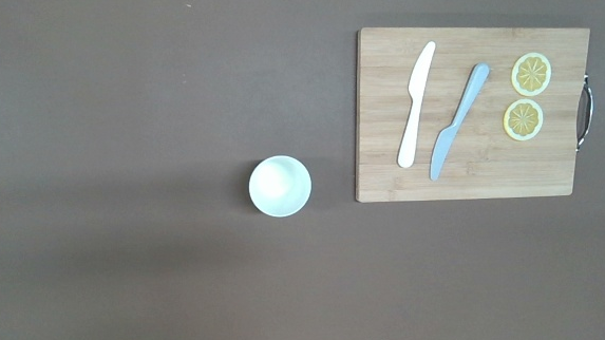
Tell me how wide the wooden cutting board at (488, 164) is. About 32.7 cm.
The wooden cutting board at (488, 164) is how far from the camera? About 59.2 cm.
